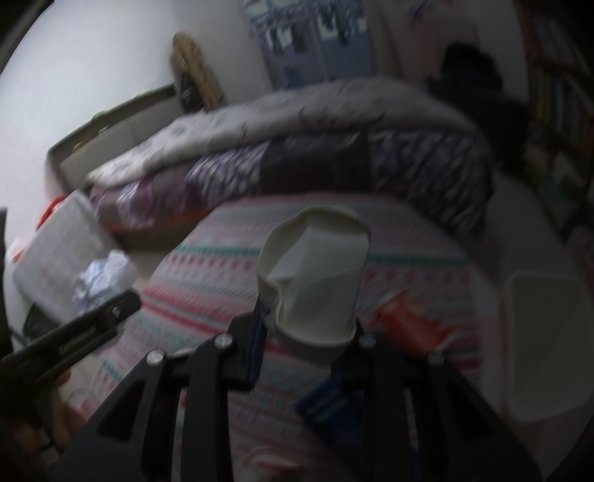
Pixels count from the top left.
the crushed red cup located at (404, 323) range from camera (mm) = 208
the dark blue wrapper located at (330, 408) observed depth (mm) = 159
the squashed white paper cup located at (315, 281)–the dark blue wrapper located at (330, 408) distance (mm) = 153
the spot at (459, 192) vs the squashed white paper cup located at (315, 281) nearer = squashed white paper cup located at (315, 281)
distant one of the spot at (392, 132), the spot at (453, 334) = spot at (392, 132)
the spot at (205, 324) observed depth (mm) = 320
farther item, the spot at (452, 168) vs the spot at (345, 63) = spot at (345, 63)
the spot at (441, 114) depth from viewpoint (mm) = 418
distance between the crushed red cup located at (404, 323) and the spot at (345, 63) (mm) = 2598
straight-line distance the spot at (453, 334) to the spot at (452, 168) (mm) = 360
